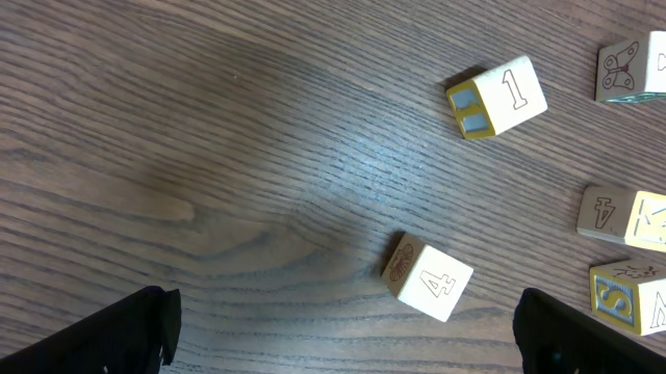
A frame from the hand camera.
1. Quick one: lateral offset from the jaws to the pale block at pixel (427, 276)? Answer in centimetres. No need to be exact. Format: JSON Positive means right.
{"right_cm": 5}
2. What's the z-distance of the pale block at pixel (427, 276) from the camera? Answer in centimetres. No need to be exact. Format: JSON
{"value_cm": 16}
